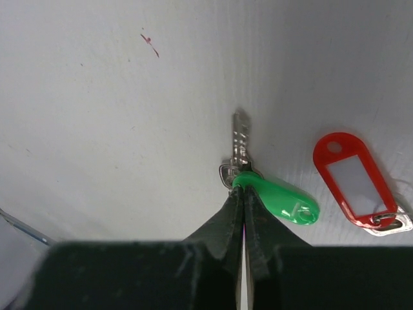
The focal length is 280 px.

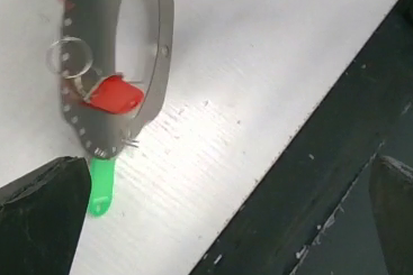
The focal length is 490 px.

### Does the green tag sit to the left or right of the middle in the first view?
right

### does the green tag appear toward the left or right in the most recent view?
left

